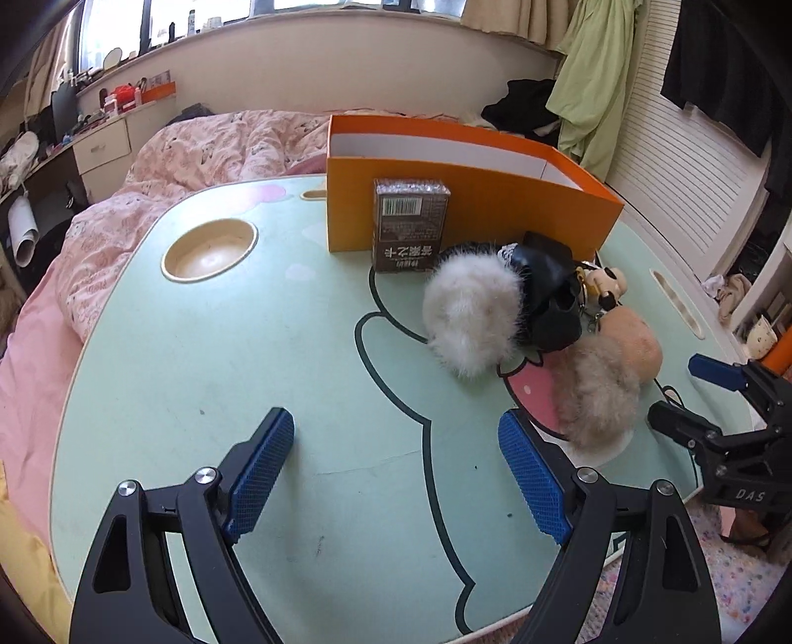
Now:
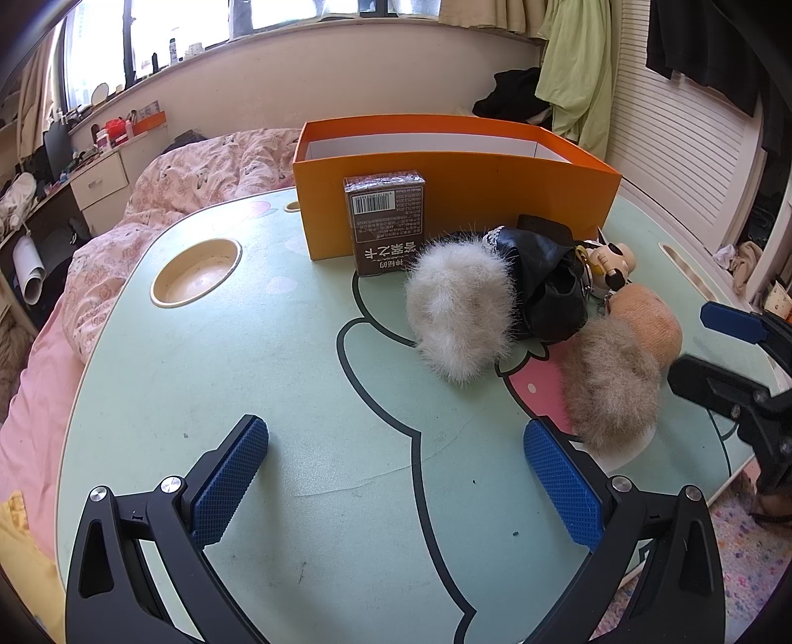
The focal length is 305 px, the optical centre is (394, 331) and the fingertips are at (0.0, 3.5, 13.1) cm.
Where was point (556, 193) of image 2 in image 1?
[563, 215]
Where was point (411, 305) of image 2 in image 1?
[428, 305]
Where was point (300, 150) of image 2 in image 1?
[330, 144]
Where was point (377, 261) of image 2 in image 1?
[395, 260]
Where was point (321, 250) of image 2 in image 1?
[341, 243]
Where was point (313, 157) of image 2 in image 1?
[345, 154]
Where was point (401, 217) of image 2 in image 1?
[423, 222]
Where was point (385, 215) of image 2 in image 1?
[410, 219]
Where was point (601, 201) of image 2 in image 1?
[602, 226]
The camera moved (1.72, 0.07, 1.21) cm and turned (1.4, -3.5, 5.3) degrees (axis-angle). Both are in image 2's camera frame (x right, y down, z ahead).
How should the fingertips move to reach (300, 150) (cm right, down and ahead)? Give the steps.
Same point in image 1: (330, 144)
Lens distortion: too large to triangulate
Depth by eye ≈ 16.1 cm
Right of the camera ≈ -5.9 cm
Down from the camera ≈ -11.4 cm
Offset = (right, down, depth) - fingertips = (-5.9, -11.4, 16.1) - (0.0, 3.5, 13.1) = (-5.9, -14.9, 3.0) cm
Is that point where the fingertips would close? no
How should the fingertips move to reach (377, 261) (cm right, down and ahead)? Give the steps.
Same point in image 1: (395, 260)
Lens distortion: small
Without the rotation = (395, 260) rotated by (-1.4, 3.5, -5.3) degrees = (407, 267)
Disparity in x = 407 - 377 = 30 px
Pixels from centre = 407 - 394 = 13 px
Depth = (focal length × move right - pixels from centre × move ahead) / disparity = (305 × 1.72 - 13 × 1.21) / 30 = (524.6 - 15.73) / 30 = 508.87 / 30 = 17.0 cm
Right of the camera = (x - centre x) × depth / focal length = (377 - 394) × 17.0 / 305 = -0.9 cm
Down from the camera = (y - centre y) × depth / focal length = (261 - 331) × 17.0 / 305 = -3.9 cm
Offset = (right, down, depth) - fingertips = (-0.9, -3.9, 17.0) - (0.0, 3.5, 13.1) = (-0.9, -7.4, 3.9) cm
Is that point where the fingertips would close? no
